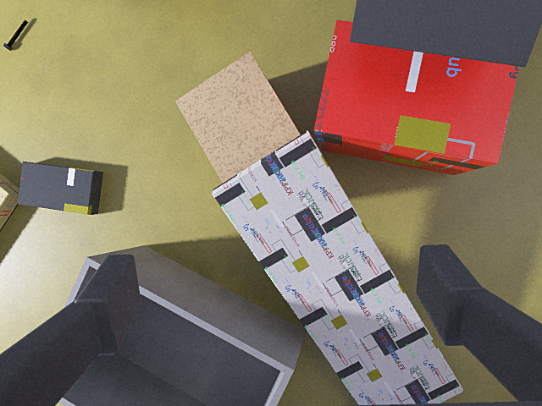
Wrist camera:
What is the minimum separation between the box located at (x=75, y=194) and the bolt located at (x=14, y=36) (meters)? 0.102 m.
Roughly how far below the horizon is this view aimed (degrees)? 81°.
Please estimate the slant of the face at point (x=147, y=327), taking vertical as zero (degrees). 90°.
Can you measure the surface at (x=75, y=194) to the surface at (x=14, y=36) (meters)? 0.155 m.
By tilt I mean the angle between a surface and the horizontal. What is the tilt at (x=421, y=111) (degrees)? 0°.
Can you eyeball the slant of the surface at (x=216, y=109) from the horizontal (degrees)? 0°.
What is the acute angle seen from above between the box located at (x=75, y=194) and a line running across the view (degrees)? 8°.
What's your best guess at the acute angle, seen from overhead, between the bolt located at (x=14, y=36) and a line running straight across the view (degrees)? 50°.
